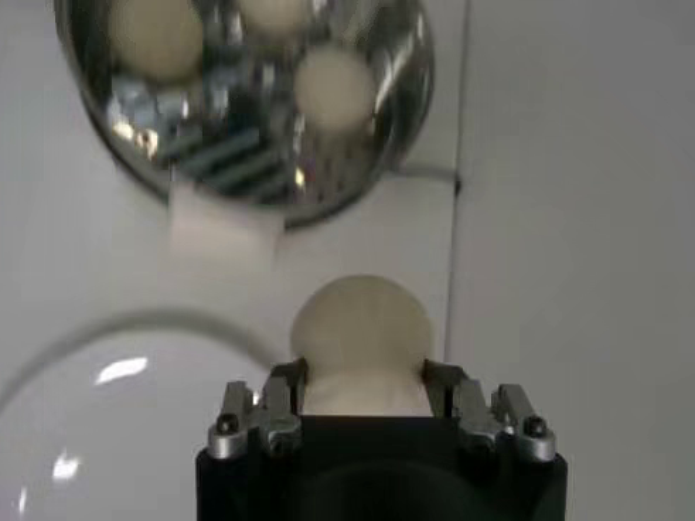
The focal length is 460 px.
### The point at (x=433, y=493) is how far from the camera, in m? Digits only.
0.127

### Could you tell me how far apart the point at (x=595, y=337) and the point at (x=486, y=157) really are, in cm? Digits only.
31.2

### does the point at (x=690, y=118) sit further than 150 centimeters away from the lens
no

